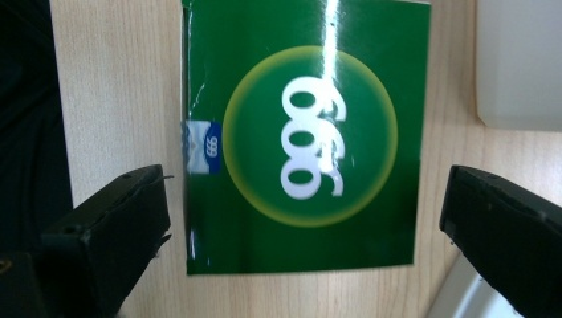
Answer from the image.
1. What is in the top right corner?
It is part of a plain whitish object with a rounded corner, cut off by the edge of the photo.
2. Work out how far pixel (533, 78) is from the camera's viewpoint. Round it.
5 inches
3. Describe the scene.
A glossy green box with a yellow-edged circle and white digits lies on a light wood-grain surface between two black gripper fingers. Dark material is at the left edge, and pale objects are partly visible on the right.
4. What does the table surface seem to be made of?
It looks like light-coloured wood or a wood-grain laminate.
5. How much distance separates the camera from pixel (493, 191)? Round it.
3 inches
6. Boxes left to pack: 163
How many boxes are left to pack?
163 boxes
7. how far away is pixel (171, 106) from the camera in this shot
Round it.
6 inches
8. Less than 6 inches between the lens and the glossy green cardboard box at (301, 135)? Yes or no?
Yes
